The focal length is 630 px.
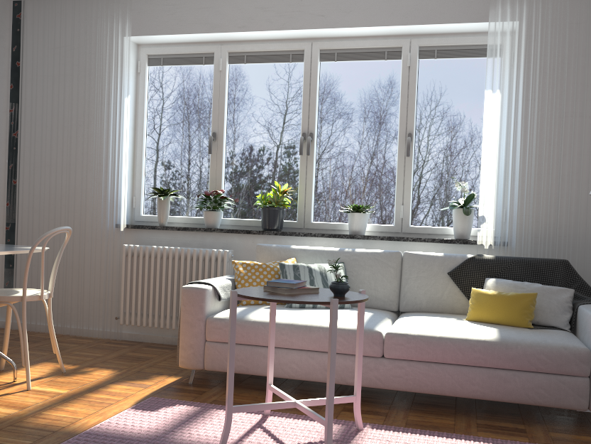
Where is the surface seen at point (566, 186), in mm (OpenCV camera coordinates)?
(1793, -234, 4159)

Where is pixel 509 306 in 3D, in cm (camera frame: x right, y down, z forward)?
(122, 48, 355)

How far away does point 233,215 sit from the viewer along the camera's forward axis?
16.8ft

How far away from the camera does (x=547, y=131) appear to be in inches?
166

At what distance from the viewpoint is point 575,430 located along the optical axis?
3166 mm

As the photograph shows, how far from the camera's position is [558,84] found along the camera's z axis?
4.20 metres

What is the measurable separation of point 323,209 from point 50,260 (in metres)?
2.29

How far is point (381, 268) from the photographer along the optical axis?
4184 mm

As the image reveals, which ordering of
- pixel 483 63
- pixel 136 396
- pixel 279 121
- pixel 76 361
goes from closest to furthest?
pixel 136 396 < pixel 76 361 < pixel 483 63 < pixel 279 121

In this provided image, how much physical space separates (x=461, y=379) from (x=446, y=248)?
1.33 m

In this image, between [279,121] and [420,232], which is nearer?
[420,232]

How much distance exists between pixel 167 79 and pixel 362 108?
66.1 inches

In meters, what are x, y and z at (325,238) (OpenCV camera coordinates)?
(0.22, 0.12, 4.67)

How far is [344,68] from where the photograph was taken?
193 inches

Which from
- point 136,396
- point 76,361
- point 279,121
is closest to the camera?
point 136,396

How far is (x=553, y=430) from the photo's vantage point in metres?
3.15

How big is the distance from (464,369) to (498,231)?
1.31 metres

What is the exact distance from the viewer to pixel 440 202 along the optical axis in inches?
185

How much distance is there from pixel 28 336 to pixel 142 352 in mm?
1101

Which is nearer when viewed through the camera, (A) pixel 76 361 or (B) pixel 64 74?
(A) pixel 76 361

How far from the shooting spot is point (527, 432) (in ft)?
10.2

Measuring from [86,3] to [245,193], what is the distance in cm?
199
